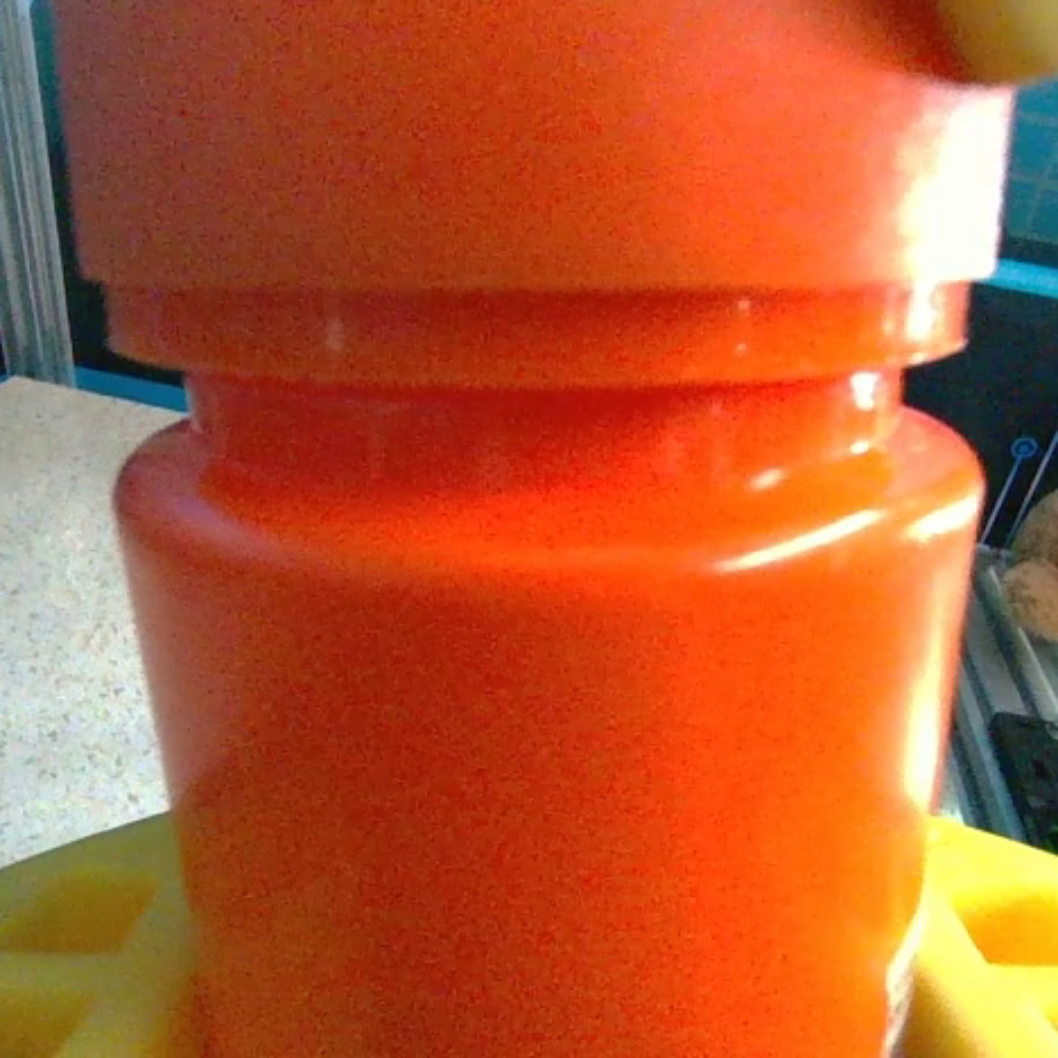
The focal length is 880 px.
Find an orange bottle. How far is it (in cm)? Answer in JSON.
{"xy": [550, 536], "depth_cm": 4.3}
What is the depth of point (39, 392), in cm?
69.5
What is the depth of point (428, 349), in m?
0.042
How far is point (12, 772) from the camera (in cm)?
38.2
